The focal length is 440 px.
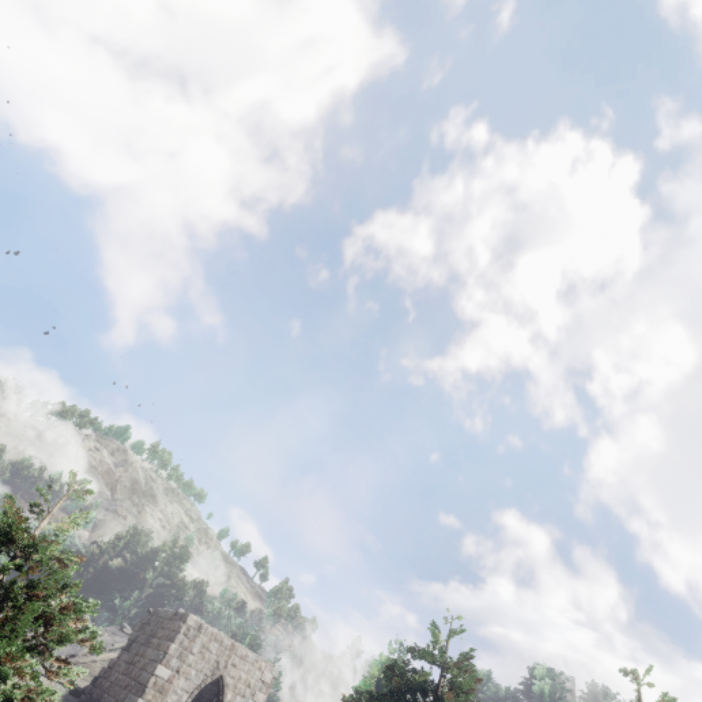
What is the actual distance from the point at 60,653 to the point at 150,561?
2829cm

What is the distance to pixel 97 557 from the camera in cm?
4856

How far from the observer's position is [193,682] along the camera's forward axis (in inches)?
725

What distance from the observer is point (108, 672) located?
19910mm

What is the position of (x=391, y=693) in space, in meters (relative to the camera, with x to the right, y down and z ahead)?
(1.41, 11.78, 13.96)

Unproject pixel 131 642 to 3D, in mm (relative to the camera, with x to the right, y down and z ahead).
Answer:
(-10559, 14261, 20460)

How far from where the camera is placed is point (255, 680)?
20163 millimetres

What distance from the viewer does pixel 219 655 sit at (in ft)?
63.9

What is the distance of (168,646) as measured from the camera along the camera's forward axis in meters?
18.3

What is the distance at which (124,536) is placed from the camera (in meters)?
51.8

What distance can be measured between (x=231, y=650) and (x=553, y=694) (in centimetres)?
8376

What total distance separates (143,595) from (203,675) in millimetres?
36739

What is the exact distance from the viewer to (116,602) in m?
71.2

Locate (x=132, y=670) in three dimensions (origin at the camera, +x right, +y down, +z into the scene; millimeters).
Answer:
(-9677, 14359, 18769)

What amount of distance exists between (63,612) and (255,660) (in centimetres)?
1624

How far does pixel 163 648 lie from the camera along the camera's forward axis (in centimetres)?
1836
